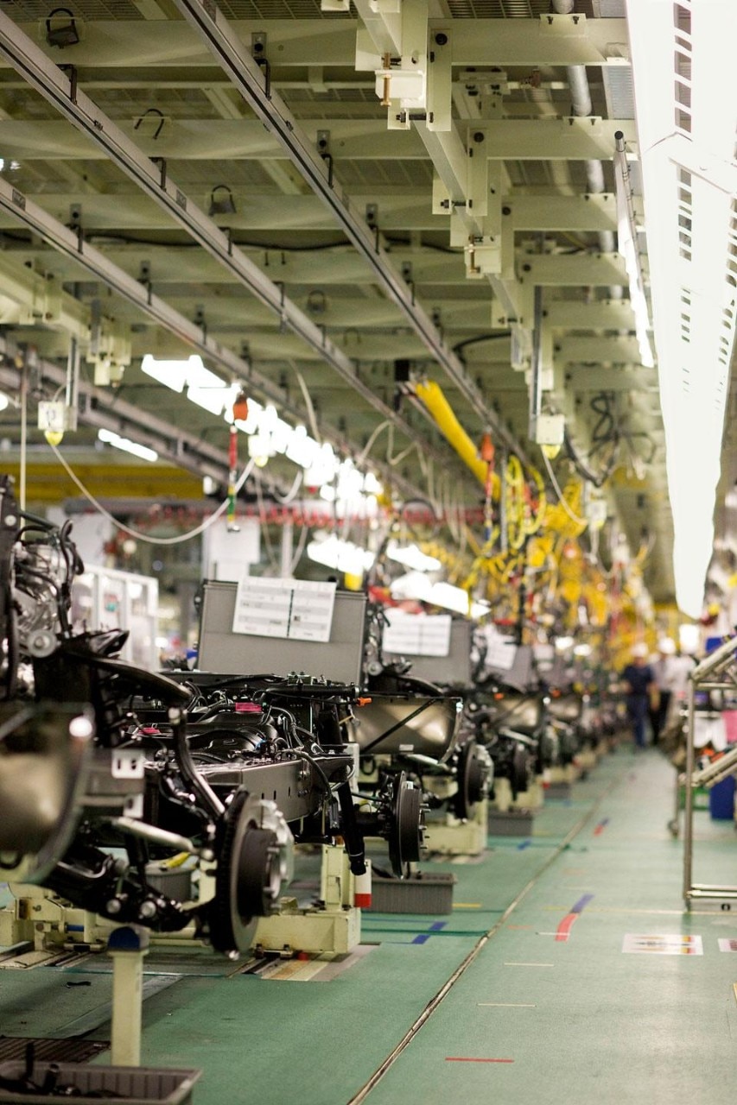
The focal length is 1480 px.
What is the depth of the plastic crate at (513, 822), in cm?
1245.3
